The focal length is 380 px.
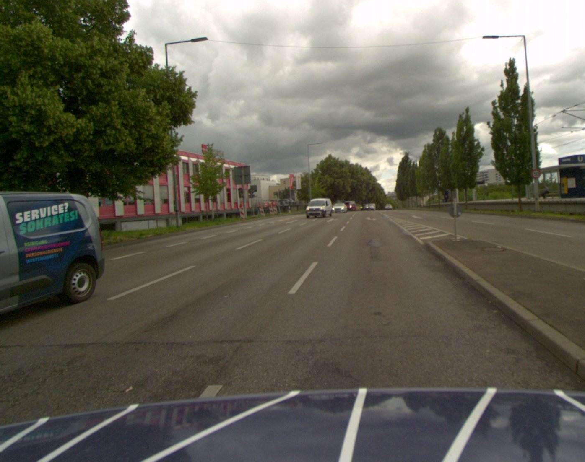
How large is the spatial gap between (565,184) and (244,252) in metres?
30.0

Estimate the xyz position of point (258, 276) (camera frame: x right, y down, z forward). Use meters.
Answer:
(-0.63, 0.98, 8.78)

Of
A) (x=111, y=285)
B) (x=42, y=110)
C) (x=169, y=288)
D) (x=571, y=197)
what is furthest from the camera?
(x=571, y=197)

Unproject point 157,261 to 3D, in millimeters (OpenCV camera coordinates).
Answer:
(-3689, 828, 12119)

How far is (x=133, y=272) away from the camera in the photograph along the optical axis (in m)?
10.4

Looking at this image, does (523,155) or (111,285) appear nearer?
(111,285)

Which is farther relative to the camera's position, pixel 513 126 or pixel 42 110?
pixel 513 126

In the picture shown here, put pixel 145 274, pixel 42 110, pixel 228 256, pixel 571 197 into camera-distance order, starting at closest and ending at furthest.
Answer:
pixel 145 274 < pixel 228 256 < pixel 42 110 < pixel 571 197

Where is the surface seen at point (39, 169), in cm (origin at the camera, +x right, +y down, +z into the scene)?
(-844, -222, 1495)

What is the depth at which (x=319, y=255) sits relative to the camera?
1120 centimetres

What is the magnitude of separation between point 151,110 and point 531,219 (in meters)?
19.5

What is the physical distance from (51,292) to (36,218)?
1.11 m

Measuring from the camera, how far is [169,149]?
824 inches

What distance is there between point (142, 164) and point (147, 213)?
20799 mm

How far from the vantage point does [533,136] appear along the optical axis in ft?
67.3

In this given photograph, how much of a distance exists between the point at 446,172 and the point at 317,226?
899 inches

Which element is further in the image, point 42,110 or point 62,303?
point 42,110

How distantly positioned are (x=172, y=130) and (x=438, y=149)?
113 ft

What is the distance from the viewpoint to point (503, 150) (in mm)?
23145

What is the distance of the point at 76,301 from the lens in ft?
22.7

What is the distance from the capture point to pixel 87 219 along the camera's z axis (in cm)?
724

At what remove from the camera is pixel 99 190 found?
761 inches

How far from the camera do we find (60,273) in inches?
259
